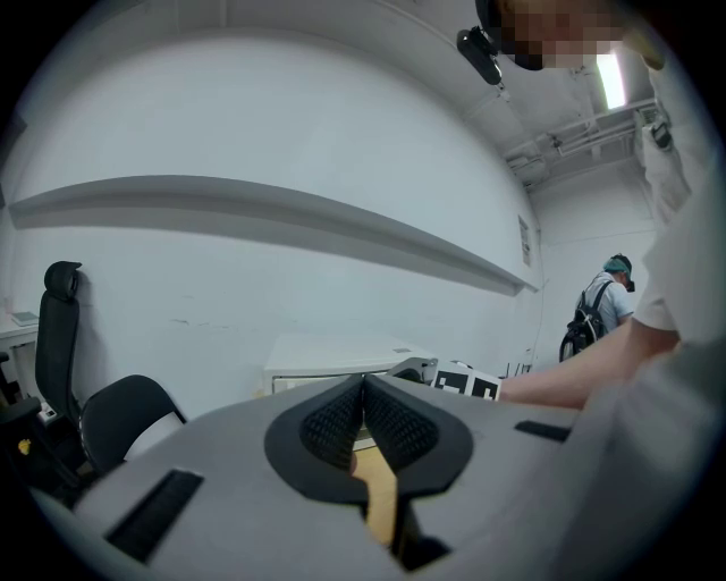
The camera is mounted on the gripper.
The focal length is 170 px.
> Tell me the distance from the camera to the surface at column 380, row 196. Give it in cm. No need to be exact.
The z-distance from the camera to the surface at column 380, row 196 is 67 cm.
> For this image, determine the depth of the surface at column 235, row 283. Give it in cm. No need to be exact.
The surface at column 235, row 283 sits 57 cm from the camera.
> Is the surface at column 217, row 184 more in the foreground than the surface at column 478, row 179? Yes or no?
Yes.
> depth of the surface at column 260, row 238
Give it in cm. No need to be exact.
Relative to the camera, the surface at column 260, row 238 sits at a depth of 62 cm.
> Compute the depth difference, the surface at column 419, row 308 minus the surface at column 277, row 266. Give it in cm. No need to be exact.
The additional distance from the camera to the surface at column 419, row 308, beyond the surface at column 277, row 266, is 30 cm.
